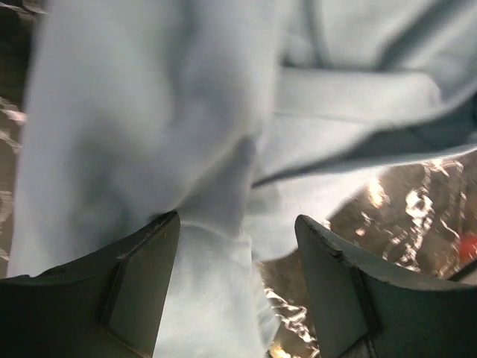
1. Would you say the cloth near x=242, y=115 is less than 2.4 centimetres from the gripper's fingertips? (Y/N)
N
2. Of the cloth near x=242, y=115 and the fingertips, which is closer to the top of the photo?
the cloth near x=242, y=115
